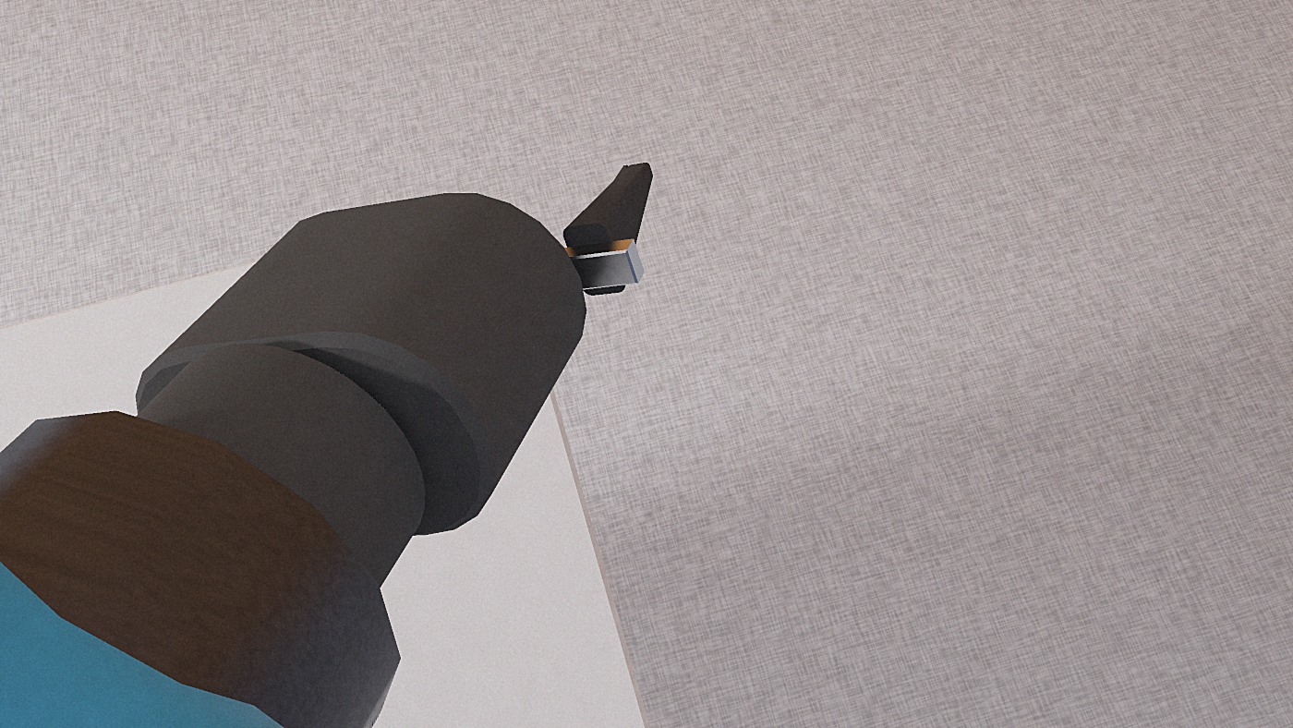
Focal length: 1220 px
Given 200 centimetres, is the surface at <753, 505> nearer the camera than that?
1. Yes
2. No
1

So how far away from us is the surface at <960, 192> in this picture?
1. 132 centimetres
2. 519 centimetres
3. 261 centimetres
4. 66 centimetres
1

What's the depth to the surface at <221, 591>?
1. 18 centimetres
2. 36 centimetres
1

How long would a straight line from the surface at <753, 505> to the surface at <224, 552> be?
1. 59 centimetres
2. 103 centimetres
2

